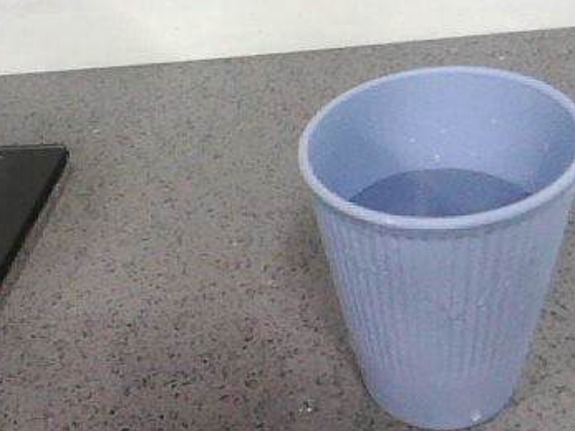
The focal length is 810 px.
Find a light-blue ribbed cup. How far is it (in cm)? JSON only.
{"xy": [441, 294], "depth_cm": 23.1}
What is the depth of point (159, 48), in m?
0.54
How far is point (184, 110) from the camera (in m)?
0.49
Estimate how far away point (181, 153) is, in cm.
45.9
